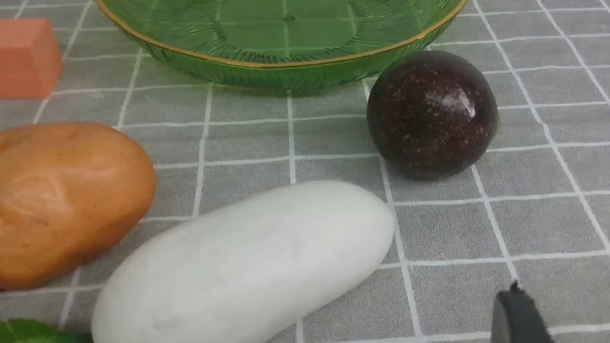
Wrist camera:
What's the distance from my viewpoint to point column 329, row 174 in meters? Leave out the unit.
0.327
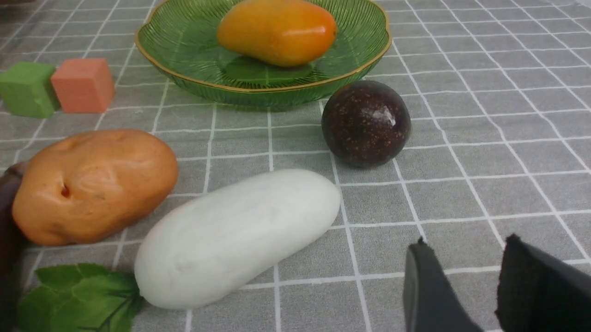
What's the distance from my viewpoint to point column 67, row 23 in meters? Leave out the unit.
0.524
